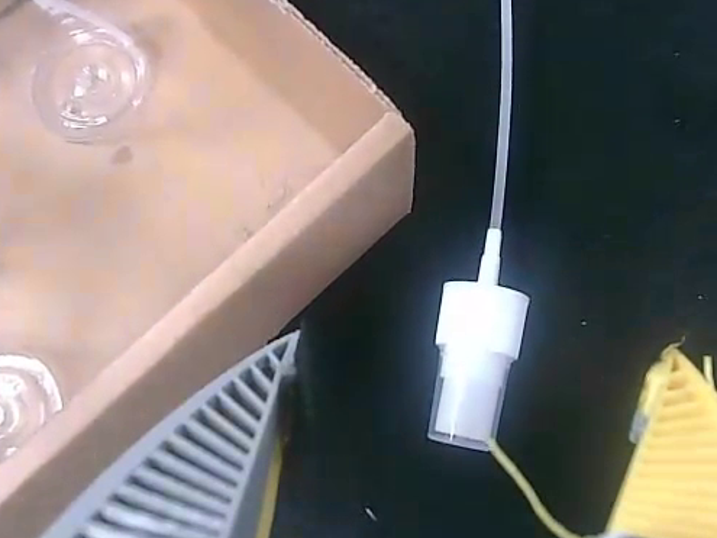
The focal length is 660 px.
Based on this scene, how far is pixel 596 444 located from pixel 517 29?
5.48 inches

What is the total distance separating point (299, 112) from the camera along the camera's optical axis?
0.22 meters

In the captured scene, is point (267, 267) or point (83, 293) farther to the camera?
point (83, 293)

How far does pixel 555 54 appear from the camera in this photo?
0.22m

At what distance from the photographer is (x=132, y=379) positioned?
0.14m

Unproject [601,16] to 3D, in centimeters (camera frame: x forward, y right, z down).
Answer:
(22.5, 8.4, -8.7)

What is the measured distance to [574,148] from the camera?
20.9cm

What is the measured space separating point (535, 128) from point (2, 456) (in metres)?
0.19

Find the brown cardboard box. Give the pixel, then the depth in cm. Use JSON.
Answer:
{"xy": [223, 321], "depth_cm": 16.0}

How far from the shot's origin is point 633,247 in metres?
0.20

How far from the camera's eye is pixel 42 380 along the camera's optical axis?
0.668ft

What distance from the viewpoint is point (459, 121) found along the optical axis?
21.7cm

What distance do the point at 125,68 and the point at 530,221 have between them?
0.490 feet

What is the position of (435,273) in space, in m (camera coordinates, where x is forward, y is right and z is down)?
(0.201, 0.024, 0.001)

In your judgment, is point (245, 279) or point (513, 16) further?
point (513, 16)

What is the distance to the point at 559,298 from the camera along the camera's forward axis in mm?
194

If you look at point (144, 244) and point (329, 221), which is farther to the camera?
point (144, 244)
